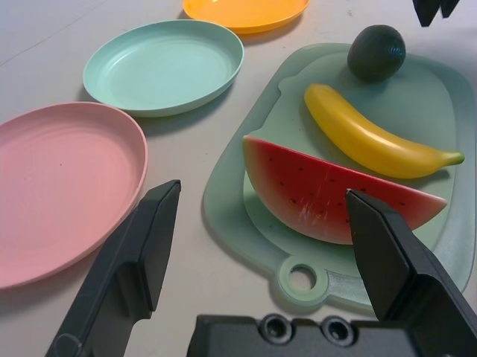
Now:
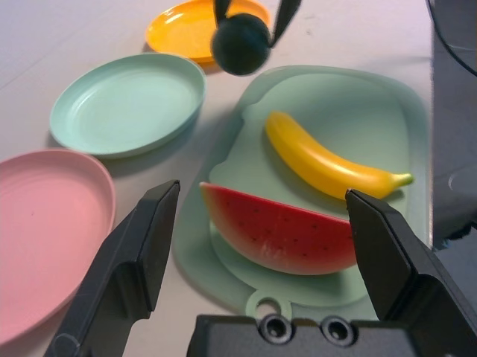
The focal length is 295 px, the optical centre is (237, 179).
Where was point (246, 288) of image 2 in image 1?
[280, 253]
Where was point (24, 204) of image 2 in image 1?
[55, 155]
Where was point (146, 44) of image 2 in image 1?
[183, 10]
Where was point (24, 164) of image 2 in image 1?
[57, 116]
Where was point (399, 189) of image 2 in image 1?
[445, 168]
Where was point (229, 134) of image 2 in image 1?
[265, 104]
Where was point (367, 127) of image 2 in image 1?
[411, 107]
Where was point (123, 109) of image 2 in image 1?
[157, 73]
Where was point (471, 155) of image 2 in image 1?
out of view
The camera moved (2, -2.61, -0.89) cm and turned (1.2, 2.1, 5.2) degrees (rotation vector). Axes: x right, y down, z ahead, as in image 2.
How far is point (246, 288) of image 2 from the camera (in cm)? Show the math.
Match in image 1: (280, 253)
Lens distortion: small
Without the rotation = (280, 253) rotated by (-1.2, -2.1, -5.2) degrees = (276, 255)
Disparity in y = 255 - 288 = -33 px
Pixels from centre = 255 - 179 = 76 px
Depth = (focal length × move down - pixels from centre × move ahead) / disparity = (295 × (-2.61) - 76 × (-0.89)) / (-33) = (-769.95 - (-67.64)) / (-33) = -702.31 / (-33) = 21.3 cm
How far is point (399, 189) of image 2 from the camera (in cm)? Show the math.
Match in image 1: (445, 168)
Lens distortion: small
Without the rotation = (445, 168) rotated by (-1.2, -2.1, -5.2) degrees = (427, 157)
Disparity in y = 157 - 189 = -32 px
Pixels from centre = 157 - 179 = -22 px
Depth = (focal length × move down - pixels from centre × move ahead) / disparity = (295 × (-2.61) - (-22) × (-0.89)) / (-32) = (-769.95 - 19.58) / (-32) = -789.53 / (-32) = 24.7 cm
